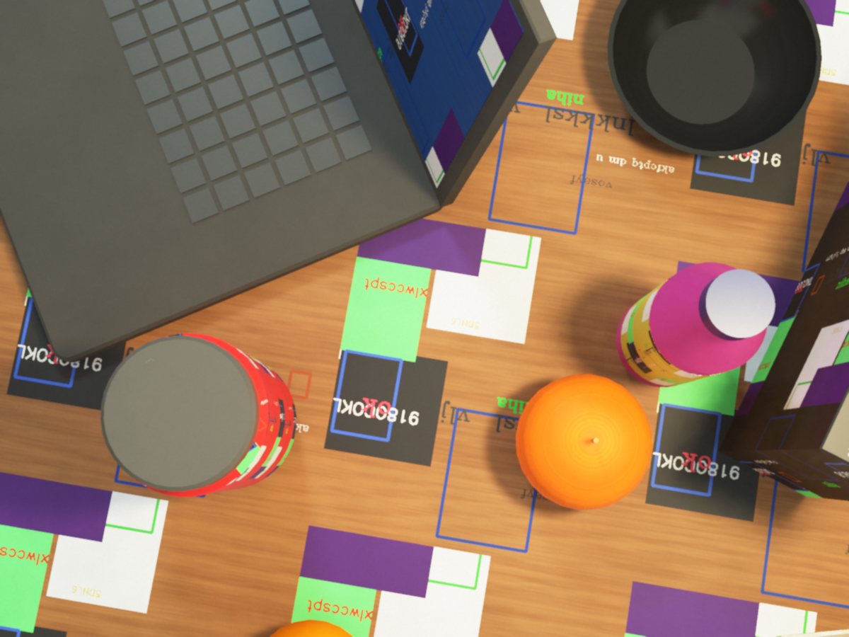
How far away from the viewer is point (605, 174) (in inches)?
25.29

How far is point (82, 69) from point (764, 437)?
17.01 inches

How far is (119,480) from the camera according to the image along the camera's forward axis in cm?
62.0

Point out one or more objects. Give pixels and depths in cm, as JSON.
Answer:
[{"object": "bottle", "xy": [695, 325], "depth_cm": 49.6}]

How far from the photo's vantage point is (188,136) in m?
0.63

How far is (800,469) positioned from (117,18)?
45.5cm

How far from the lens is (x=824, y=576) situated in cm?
61.3

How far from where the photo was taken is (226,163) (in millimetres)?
630

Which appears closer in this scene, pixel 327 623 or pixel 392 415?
pixel 327 623

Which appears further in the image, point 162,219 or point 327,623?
point 162,219

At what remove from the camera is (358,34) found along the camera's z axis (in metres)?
0.64

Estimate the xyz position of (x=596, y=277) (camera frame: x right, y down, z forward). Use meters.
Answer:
(0.100, -0.024, 0.635)

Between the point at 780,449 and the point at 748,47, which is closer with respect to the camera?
the point at 780,449

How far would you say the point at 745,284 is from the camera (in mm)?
476

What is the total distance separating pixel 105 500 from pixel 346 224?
0.21 metres

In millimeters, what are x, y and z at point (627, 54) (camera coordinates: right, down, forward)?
(118, -153, 635)

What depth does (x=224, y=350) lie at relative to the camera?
1.617 feet

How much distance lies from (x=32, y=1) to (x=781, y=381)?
476mm
